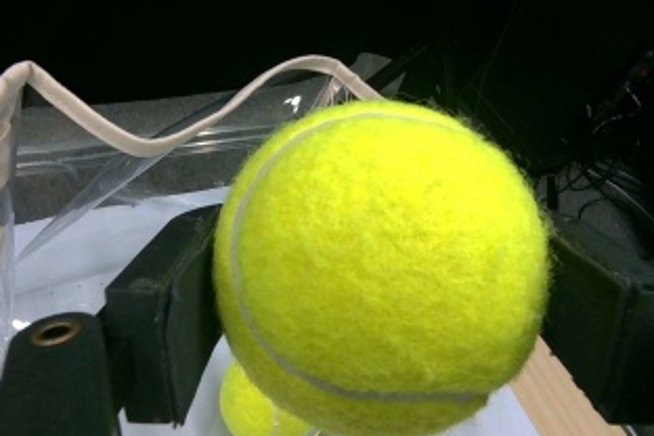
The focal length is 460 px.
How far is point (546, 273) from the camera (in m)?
0.080
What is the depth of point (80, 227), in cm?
36.9
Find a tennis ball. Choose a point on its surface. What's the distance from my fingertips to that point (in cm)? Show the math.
Where the fingertips would meet: at (370, 235), depth: about 11.2 cm
Tennis ball: at (382, 229), depth: about 7.0 cm
Forward = object depth - fingertip depth = 7.0 - 11.2 = -4.2 cm
Right of the fingertips: about -0.2 cm
Down from the fingertips: about -0.3 cm
Total distance = sqrt(forward^2 + right^2 + down^2) = sqrt((-4.2)^2 + (-0.2)^2 + (-0.3)^2) = 4.2 cm
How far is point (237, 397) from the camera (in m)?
0.276
